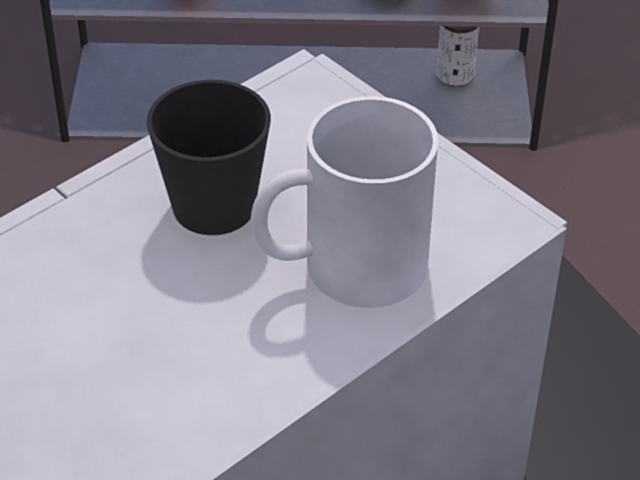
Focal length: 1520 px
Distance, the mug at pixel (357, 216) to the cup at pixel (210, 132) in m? Best guess: 0.156 m.
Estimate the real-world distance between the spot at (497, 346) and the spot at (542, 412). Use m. Around 0.235 m, point to point.
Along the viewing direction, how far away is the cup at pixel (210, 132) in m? The cup at pixel (210, 132) sits about 0.999 m away.
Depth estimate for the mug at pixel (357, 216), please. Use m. It's roughly 0.888 m from the lens.
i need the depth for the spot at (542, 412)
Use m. Roughly 1.235 m from the viewpoint.
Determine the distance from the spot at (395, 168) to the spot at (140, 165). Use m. It comes to 0.187 m.
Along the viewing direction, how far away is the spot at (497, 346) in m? About 1.018 m.
